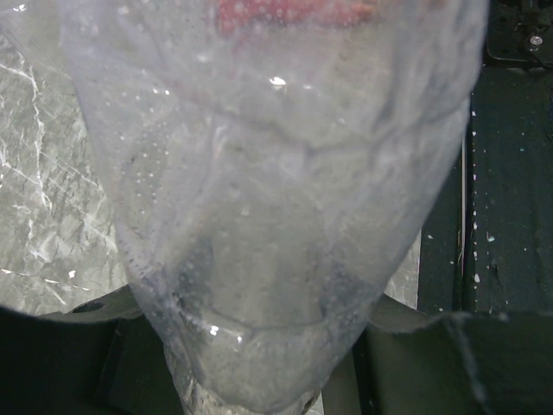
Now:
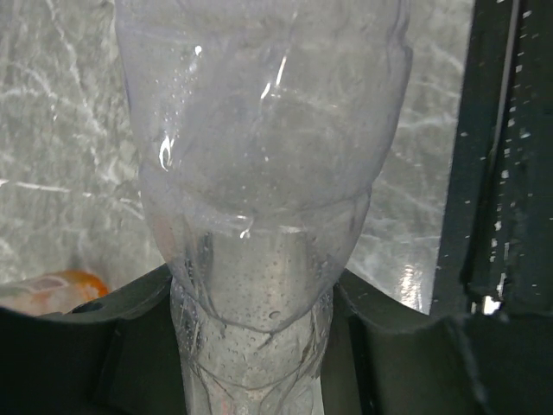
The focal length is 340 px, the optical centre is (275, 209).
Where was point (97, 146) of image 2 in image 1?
[36, 219]
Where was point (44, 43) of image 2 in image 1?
[16, 119]
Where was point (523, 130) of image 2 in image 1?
[488, 233]
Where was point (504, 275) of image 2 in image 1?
hidden
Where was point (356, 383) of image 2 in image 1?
on the gripper
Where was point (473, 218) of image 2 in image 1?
hidden
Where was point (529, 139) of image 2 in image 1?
[495, 243]
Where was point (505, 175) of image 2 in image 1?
[477, 280]
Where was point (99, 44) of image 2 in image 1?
[72, 124]
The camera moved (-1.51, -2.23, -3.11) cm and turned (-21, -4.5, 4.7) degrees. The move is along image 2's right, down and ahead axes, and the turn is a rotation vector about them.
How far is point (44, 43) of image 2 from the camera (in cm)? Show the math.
Match in image 1: (16, 119)
Lens distortion: small
Without the rotation = (16, 119) rotated by (21, 4.5, -4.7) degrees = (5, 0)
Shift in y = 0 - 43 = -43 px
Pixels from centre = 0 - 209 = -209 px
Depth = (focal length · move down - pixels from centre · move ahead) / shift = (340 · (-2.23) - (-209) · (-3.11)) / (-43) = (-758.2 - 649.99) / (-43) = -1408.19 / (-43) = 32.7 cm
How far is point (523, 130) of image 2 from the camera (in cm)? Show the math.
Match in image 1: (488, 233)
Lens distortion: small
Without the rotation = (488, 233) rotated by (21, 4.5, -4.7) degrees = (536, 82)
Shift in y = 82 - 130 = -48 px
Pixels from centre = 82 - 209 = -127 px
Depth = (focal length · move down - pixels from centre · move ahead) / shift = (340 · (-2.23) - (-127) · (-3.11)) / (-48) = (-758.2 - 394.97) / (-48) = -1153.17 / (-48) = 24.0 cm
